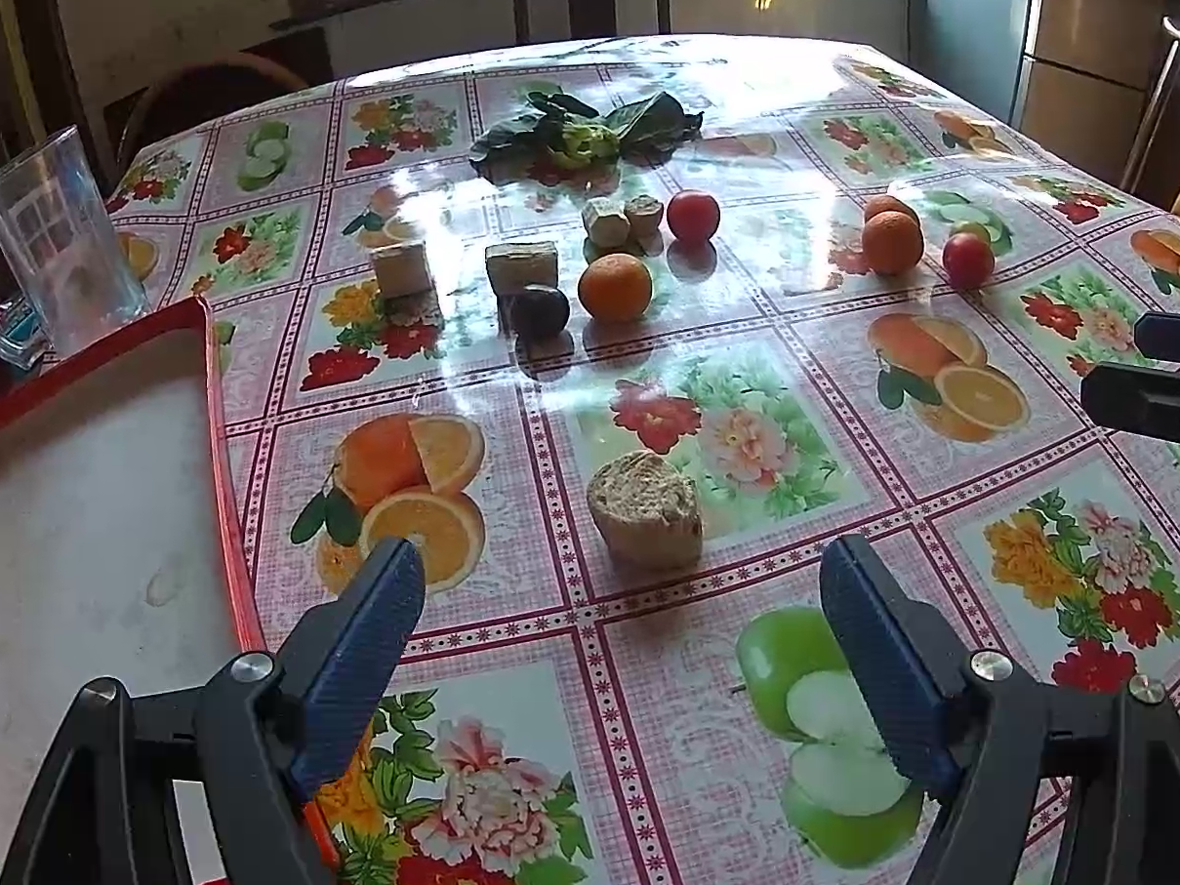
Width across the pale crumbly block at (641, 505), please. (in centimetres) Tell me briefly.
=> Probably around 3 cm.
Seen from the camera, which is farther off, the red fruit at (690, 215) or the pale crumbly block at (641, 505)? Tell me briefly.
=> I'd go with the red fruit.
